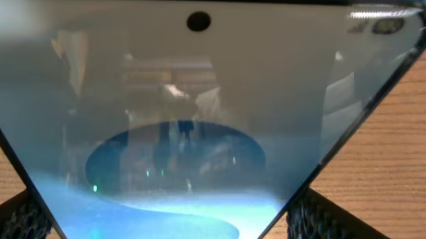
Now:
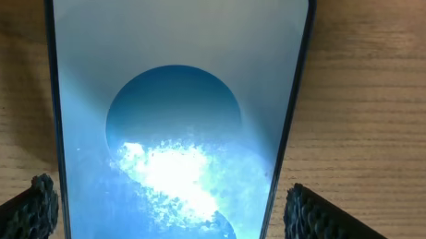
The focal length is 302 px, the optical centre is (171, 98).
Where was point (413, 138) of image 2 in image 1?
[366, 126]
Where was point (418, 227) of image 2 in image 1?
[378, 202]
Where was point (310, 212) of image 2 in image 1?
on the gripper
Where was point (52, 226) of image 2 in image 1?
on the gripper
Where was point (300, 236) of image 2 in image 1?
on the gripper
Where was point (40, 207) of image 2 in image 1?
on the gripper
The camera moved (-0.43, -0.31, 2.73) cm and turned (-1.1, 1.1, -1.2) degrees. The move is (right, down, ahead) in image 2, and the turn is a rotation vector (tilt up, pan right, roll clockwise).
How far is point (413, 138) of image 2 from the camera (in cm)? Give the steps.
Same point in image 1: (366, 126)
Lens distortion: small
Corrected for the turn = (366, 126) rotated by (1.1, -1.1, 1.2) degrees = (357, 124)
Parallax in x = 357 - 413 = -56 px
Pixels from centre = 357 - 171 = 186 px
Depth = (focal length * move right - pixels from centre * move ahead) / parallax = (302 * (-0.43) - 186 * 2.73) / (-56) = (-129.86 - 507.78) / (-56) = -637.64 / (-56) = 11.4 cm
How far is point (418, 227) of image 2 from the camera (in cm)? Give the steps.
Same point in image 1: (378, 202)
Lens distortion: small
Corrected for the turn = (378, 202) rotated by (1.1, -1.1, 1.2) degrees = (366, 198)
Parallax in x = 366 - 418 = -52 px
Pixels from centre = 366 - 171 = 195 px
Depth = (focal length * move right - pixels from centre * move ahead) / parallax = (302 * (-0.43) - 195 * 2.73) / (-52) = (-129.86 - 532.35) / (-52) = -662.21 / (-52) = 12.7 cm
